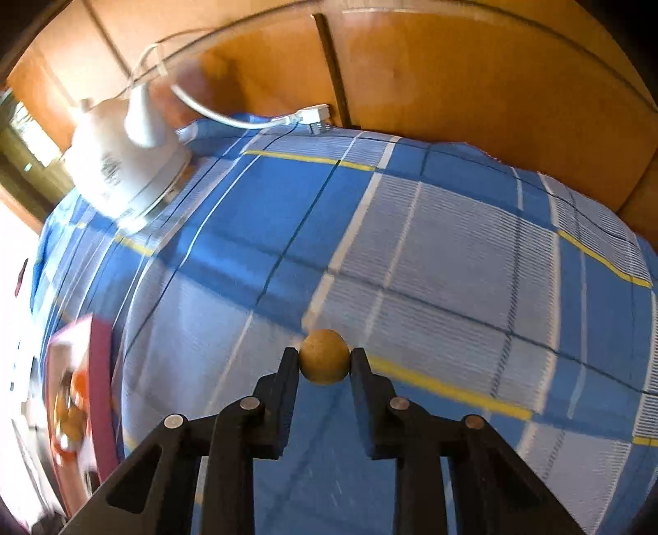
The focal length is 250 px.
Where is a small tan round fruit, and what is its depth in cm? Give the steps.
Location: (325, 352)
Opposite edges: (324, 329), (324, 384)
Size in the image = 384 − 329 = 55 px
Real size ≈ 2.6 cm
Depth = focal length × real size / size in the image = 250 × 2.6 / 55 = 11.8 cm
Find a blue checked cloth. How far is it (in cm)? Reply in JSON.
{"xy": [501, 296], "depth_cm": 14.3}
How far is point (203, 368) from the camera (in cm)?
16.6
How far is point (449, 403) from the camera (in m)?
0.13
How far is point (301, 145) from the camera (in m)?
0.25
